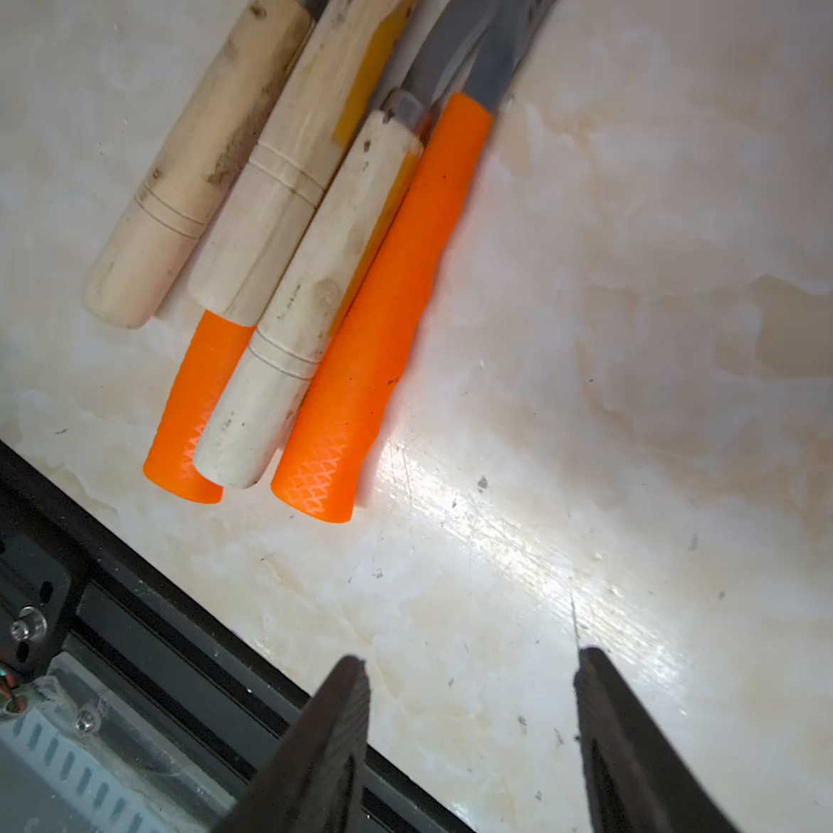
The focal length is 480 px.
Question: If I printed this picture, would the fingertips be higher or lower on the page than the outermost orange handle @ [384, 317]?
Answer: The fingertips are lower in the picture.

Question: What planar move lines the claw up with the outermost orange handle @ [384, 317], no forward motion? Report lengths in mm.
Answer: Correction is 33 millimeters to the left and 41 millimeters up.

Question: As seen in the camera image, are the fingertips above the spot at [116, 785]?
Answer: Yes.

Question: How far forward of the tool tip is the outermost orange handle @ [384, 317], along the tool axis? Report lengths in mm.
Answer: 101 millimeters.

